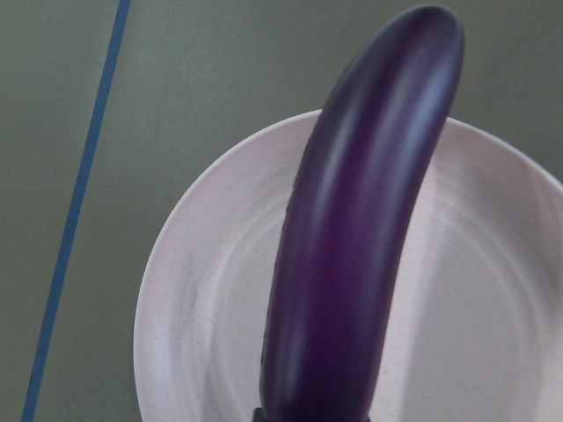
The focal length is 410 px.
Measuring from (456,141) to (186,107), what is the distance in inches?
6.68

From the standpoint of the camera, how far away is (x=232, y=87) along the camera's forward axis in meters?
0.264

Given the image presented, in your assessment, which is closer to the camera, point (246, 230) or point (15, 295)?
point (246, 230)

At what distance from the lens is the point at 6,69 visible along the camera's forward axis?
0.337 metres

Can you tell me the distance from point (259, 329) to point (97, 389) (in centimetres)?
12.0

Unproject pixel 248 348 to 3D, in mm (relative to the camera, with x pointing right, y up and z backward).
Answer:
(-18, -75, -226)

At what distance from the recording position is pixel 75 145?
0.977ft

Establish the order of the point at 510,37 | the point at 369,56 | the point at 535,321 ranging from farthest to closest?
the point at 510,37
the point at 535,321
the point at 369,56

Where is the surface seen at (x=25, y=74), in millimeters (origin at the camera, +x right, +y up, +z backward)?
(-207, 112, -329)

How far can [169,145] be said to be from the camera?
0.890 ft

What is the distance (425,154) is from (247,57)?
0.524 ft

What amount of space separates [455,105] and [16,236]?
0.310 meters

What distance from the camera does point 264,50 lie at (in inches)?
10.29

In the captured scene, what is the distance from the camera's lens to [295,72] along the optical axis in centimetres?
25.1

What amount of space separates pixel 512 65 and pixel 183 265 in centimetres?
20.7

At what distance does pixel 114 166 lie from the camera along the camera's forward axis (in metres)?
0.283

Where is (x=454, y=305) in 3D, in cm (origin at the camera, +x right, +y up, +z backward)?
(8.3, -4.4, -19.7)

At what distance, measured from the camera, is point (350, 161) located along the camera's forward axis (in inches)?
5.04

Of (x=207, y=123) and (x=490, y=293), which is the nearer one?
(x=490, y=293)

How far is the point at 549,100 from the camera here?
0.204 meters

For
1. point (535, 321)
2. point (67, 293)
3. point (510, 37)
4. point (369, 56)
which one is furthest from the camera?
point (67, 293)

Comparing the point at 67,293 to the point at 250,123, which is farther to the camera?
the point at 67,293

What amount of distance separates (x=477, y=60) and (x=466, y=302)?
0.128m
